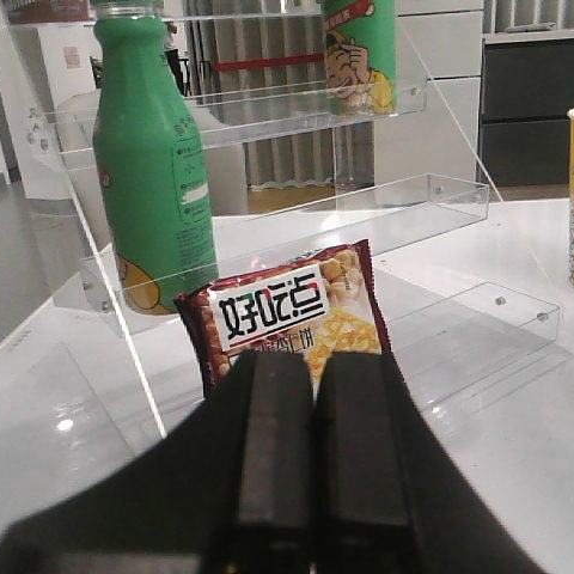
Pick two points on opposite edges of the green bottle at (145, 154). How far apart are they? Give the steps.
Real size ≈ 6.3 cm
Edge pixels: (97, 163), (201, 144)
Size in pixels = √((201 - 97)² + (163 - 144)²) = 106 px
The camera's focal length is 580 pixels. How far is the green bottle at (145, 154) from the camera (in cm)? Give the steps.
Depth = focal length · real size / size in pixels = 580 · 6.3 / 106 = 34.5 cm
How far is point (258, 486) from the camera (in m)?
0.075
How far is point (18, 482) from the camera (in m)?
0.391
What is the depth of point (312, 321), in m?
0.382
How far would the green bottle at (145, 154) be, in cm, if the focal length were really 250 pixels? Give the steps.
Depth = focal length · real size / size in pixels = 250 · 6.3 / 106 = 14.9 cm
